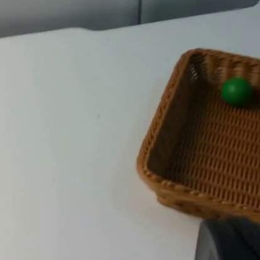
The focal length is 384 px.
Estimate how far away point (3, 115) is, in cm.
61.6
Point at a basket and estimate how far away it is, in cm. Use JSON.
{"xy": [193, 197], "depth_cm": 43.3}
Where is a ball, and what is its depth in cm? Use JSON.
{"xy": [237, 91], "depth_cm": 58.0}
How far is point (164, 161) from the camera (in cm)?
51.5
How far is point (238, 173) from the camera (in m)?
0.508
